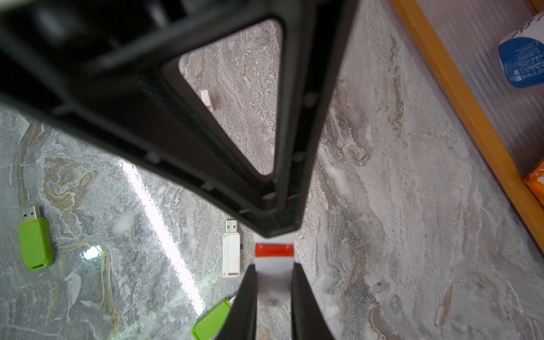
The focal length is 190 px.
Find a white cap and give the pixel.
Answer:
[207, 100]

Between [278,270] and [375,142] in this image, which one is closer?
[278,270]

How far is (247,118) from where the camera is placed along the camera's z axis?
216 mm

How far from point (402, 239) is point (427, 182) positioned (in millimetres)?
72

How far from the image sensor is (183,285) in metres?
0.197

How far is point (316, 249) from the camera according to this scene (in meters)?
0.213

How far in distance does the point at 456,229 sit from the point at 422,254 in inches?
2.12

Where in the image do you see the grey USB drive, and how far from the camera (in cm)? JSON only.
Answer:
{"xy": [273, 253], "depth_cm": 8.4}

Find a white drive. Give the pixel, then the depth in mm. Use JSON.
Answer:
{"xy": [231, 258], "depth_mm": 196}

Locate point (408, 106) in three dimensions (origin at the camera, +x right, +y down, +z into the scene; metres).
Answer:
(0.170, -0.070, 0.238)

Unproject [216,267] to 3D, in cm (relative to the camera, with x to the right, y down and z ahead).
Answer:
(-5.9, 9.9, 20.2)

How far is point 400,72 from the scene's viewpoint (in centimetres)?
24.0

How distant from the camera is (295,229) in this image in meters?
0.067

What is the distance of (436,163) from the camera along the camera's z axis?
0.776ft

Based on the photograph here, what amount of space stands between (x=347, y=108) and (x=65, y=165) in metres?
0.310

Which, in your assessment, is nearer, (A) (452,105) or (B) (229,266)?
(B) (229,266)

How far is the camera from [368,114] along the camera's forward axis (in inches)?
9.12

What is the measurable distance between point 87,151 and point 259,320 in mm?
237

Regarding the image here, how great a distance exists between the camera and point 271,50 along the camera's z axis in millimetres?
224

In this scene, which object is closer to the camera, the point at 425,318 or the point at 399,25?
the point at 425,318
